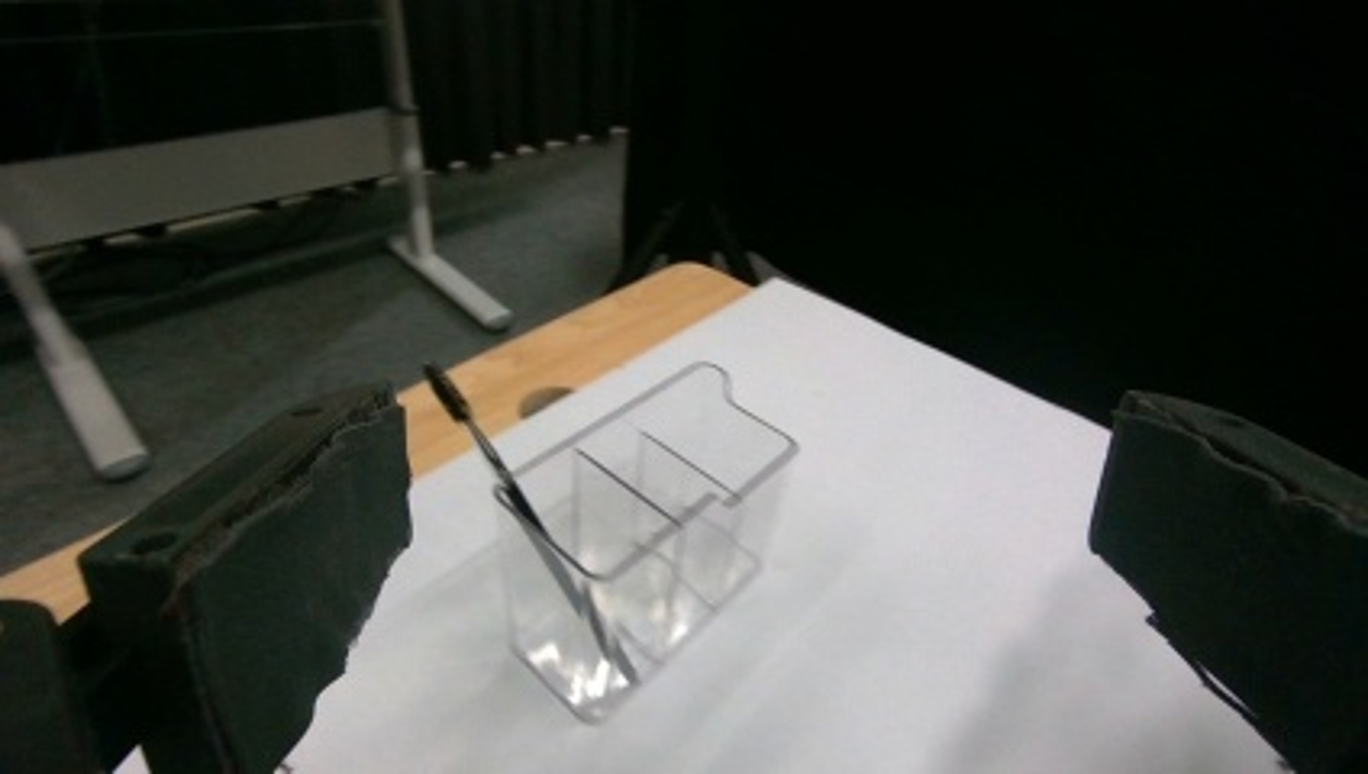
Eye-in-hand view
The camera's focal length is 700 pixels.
true width of the organizer:
5.8 in
the organizer depth (from camera):
9.5 in
